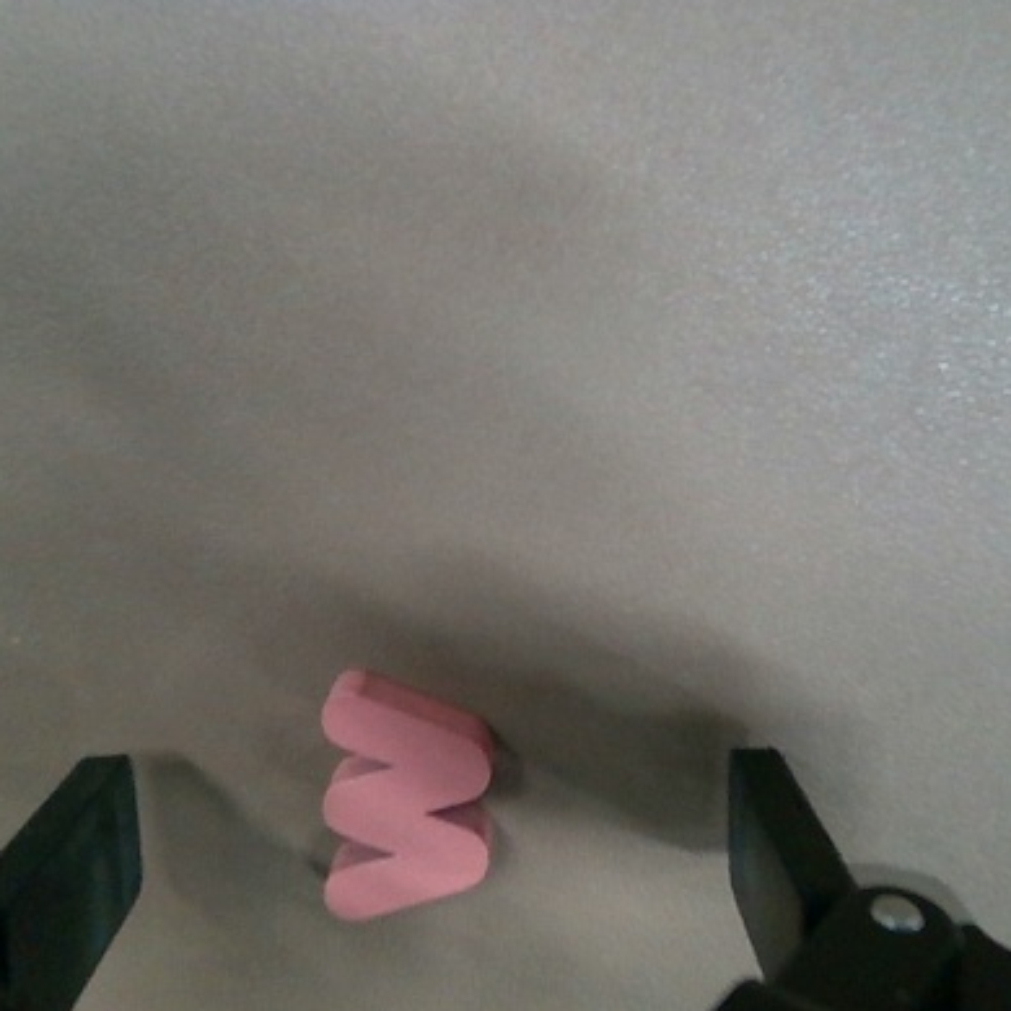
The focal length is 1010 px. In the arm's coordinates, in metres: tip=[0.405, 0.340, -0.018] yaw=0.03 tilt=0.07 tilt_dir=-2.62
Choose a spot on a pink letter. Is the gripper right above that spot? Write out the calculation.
Pink letter: pixel (405, 802)
Where the gripper would land: (434, 765)
Offset right in the image ≈ -0.002 m
Offset up in the image ≈ 0.005 m (as if seen from straight overhead; perspective puts the point's pixel below the landing spot)
Image right, in the arm's axes = (cos(yaw), sin(yaw)) = (cos(0.03), sin(0.03)) = (1.000, 0.030)
Image up, in the arm's axes = (-sin(yaw), cos(yaw)) = (-0.030, 1.000)
Move = offset right × image right + offset up × image up = -0.002 × (1.000, 0.030) + 0.005 × (-0.030, 1.000) = (-0.002, 0.005) m
New position = tip + move = (0.405, 0.340) + (-0.002, 0.005) = (0.403, 0.345) m
Distance to move = √((-0.002)² + 0.005²) = 0.005 m
Lined up (within 0.02 m)? 0.005 < 0.02, so yes
